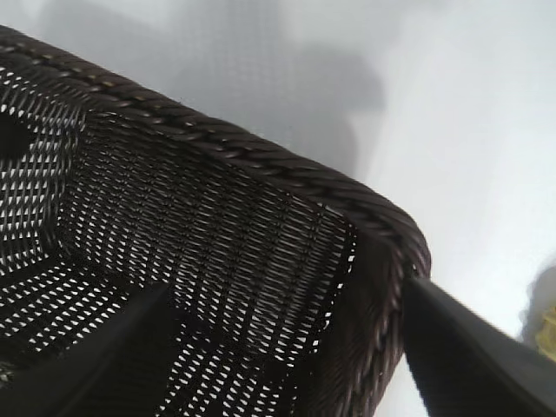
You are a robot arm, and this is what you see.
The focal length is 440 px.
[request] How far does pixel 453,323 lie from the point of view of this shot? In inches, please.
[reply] The depth is 4 inches.
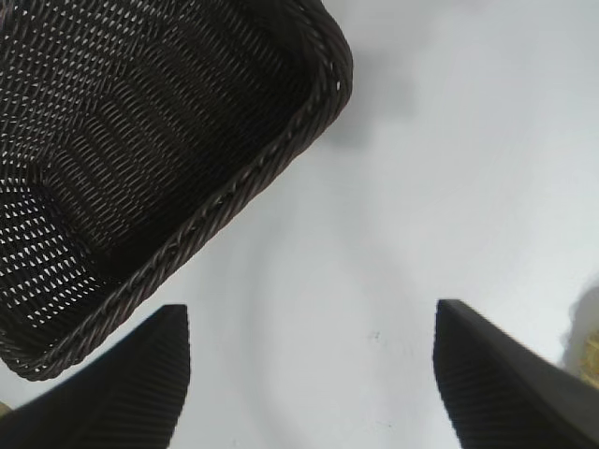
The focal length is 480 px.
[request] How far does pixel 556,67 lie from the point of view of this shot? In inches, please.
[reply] The depth is 12 inches.
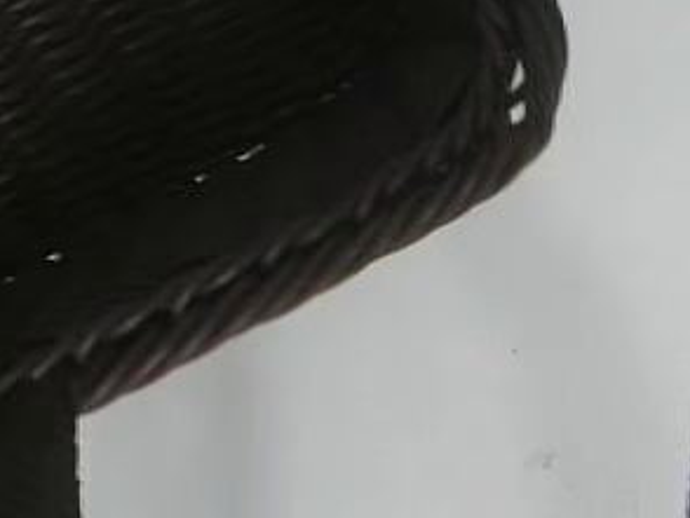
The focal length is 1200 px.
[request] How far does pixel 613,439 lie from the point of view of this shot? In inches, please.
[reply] The depth is 13 inches.
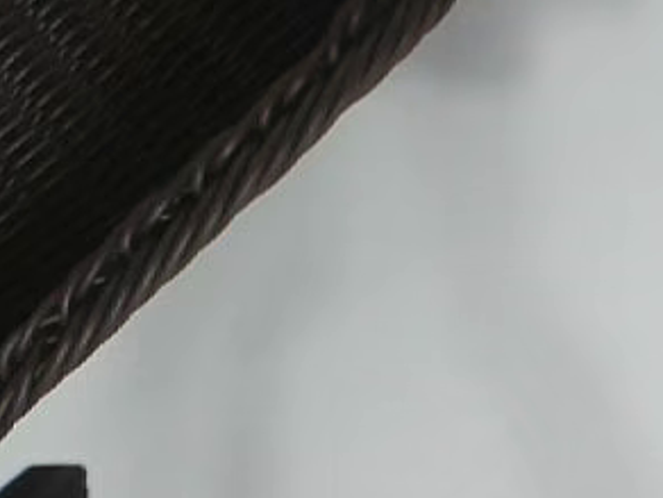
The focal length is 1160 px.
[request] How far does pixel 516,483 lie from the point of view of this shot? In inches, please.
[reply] The depth is 13 inches.
